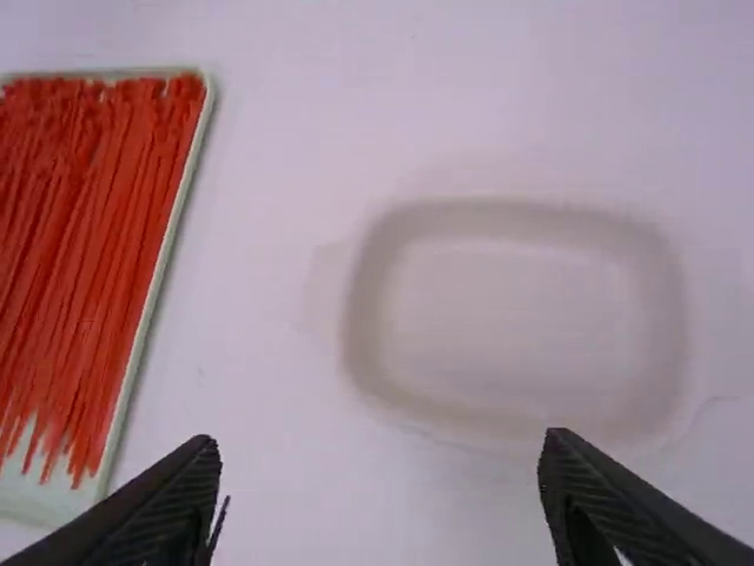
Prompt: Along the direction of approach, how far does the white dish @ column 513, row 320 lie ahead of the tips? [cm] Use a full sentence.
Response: Only counting the approach direction, the white dish @ column 513, row 320 is forward of the fingertip plane by 18.3 cm.

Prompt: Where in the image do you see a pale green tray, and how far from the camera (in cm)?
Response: column 66, row 500, 32.3 cm

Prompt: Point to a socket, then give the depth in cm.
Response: I can't answer that: there isn't a socket in the photo.

